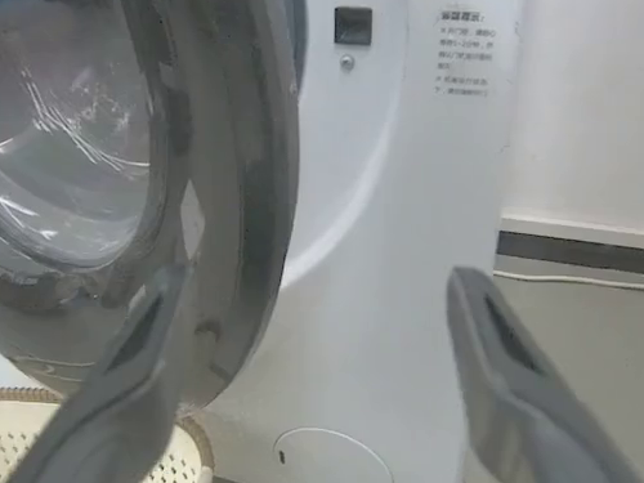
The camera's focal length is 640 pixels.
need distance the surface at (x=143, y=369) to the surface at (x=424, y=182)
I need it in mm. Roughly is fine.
345 millimetres
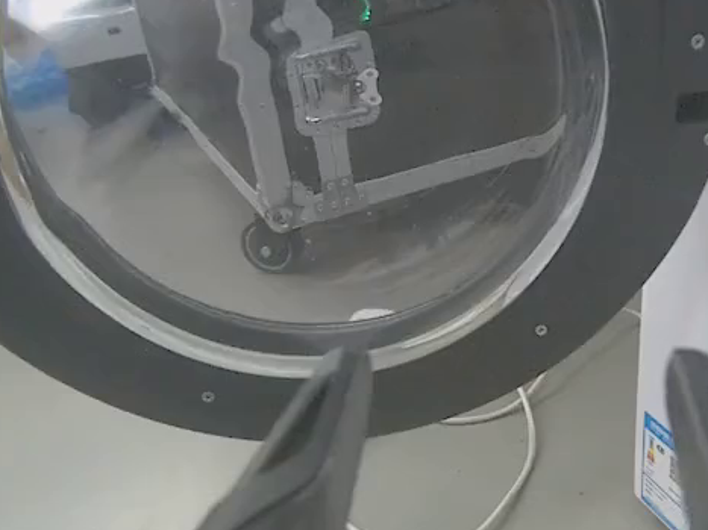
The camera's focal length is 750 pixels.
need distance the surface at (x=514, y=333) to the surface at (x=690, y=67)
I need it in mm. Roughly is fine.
185 millimetres
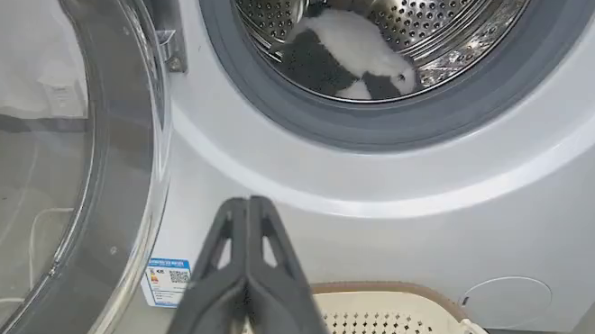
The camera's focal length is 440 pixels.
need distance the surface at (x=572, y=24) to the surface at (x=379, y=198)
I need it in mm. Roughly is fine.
248 millimetres
